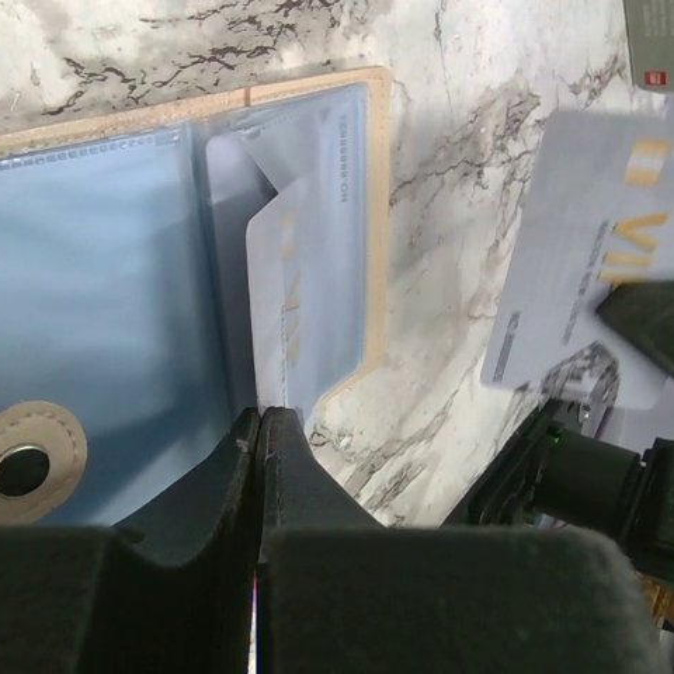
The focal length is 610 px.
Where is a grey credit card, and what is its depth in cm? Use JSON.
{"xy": [645, 181], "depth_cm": 15.8}
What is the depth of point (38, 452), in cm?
10.4
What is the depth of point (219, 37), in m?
0.142
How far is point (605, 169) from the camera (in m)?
0.160
